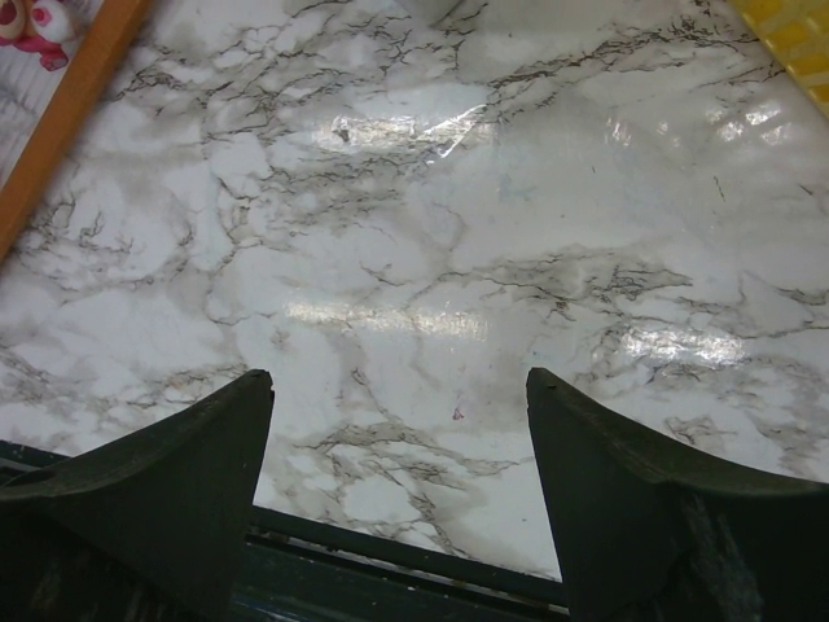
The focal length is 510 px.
Operator: what sideways move puts the gripper in line with the yellow basket at (793,26)?
A. 145 mm to the right
B. 145 mm to the left
Robot: A.
Operator: tcp to the yellow basket at (793,26) along the approach axis, how far
A. 119 mm
B. 63 mm
C. 18 mm
D. 34 mm
Robot: A.
